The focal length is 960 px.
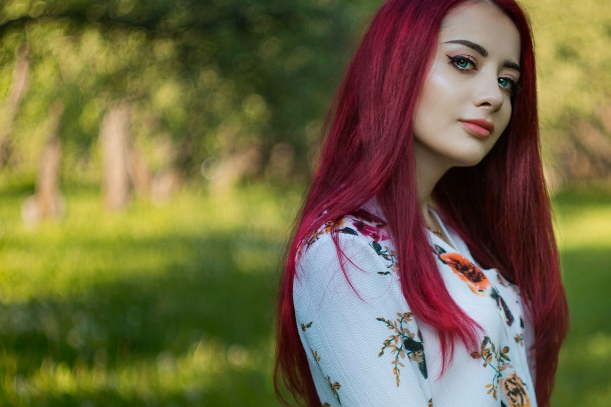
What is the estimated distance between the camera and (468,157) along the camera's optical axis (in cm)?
205

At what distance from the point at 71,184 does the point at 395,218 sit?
32952 millimetres

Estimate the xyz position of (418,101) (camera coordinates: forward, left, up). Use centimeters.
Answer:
(205, -24, 21)

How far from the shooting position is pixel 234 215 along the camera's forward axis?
2049cm

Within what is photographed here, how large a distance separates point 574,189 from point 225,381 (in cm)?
3892

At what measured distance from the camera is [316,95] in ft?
37.5

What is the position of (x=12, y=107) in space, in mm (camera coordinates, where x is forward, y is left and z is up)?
(14474, 4198, 1353)

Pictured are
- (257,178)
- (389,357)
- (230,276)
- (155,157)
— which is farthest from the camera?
(257,178)

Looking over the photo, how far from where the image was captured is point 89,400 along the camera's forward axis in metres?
5.68

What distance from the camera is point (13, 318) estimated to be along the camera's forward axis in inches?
280

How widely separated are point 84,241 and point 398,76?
38.9 ft

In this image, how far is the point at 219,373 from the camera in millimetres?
7181

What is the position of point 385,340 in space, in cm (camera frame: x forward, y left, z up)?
(177, -15, -25)

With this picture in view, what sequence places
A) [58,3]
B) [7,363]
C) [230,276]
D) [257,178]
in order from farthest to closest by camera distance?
1. [257,178]
2. [230,276]
3. [58,3]
4. [7,363]

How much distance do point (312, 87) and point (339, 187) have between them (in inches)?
369

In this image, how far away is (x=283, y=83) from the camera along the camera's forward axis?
11053 millimetres

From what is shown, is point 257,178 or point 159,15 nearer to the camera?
point 159,15

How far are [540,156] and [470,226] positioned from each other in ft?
0.83

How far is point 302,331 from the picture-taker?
1907 mm

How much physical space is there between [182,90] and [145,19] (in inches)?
120

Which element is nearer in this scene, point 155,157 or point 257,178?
point 155,157

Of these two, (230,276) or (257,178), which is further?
(257,178)

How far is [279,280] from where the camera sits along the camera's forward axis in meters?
2.11
